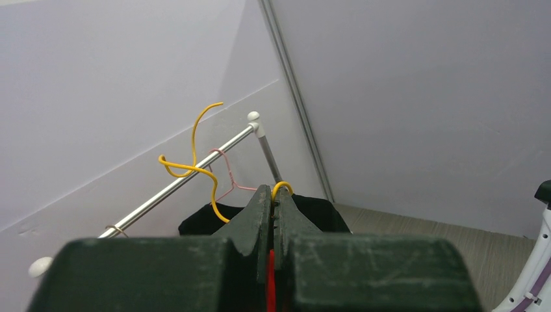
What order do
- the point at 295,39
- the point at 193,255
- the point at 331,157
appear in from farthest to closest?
the point at 331,157, the point at 295,39, the point at 193,255

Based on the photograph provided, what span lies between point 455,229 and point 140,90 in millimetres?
998

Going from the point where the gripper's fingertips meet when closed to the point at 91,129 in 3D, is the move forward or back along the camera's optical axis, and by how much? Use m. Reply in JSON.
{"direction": "forward", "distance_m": 0.461}

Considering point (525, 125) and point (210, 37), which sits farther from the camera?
point (210, 37)

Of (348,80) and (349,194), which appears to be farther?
(349,194)

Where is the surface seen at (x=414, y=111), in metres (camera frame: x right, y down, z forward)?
(0.408, -0.135, 0.817)

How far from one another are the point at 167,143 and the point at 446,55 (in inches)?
29.22

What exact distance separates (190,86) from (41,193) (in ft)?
1.36

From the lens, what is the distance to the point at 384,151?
0.95 metres

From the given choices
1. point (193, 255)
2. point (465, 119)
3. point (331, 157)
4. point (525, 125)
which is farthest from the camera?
point (331, 157)

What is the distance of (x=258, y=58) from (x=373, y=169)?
22.23 inches

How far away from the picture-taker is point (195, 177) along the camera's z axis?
2.584ft

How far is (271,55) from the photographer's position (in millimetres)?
983

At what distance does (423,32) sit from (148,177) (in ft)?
2.57

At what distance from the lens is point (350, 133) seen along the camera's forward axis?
1001 mm

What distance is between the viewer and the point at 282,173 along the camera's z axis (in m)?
1.03

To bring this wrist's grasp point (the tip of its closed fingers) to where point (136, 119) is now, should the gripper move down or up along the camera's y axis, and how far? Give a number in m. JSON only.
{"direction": "up", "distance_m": 0.109}

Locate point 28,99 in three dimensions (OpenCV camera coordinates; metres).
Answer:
(-0.473, -0.113, 0.533)

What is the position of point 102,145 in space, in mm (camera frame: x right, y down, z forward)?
(-387, -28, 626)

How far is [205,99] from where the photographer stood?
0.80 meters

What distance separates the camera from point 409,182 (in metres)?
0.94

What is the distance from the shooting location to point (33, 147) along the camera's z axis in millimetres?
541

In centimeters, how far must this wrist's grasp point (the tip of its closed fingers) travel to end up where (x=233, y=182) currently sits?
70.7

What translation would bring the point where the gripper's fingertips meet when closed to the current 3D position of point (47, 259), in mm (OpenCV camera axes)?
(-325, 128, 250)

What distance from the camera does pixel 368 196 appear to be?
1.09m

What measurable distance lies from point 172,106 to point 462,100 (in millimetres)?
759

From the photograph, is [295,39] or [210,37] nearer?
[210,37]
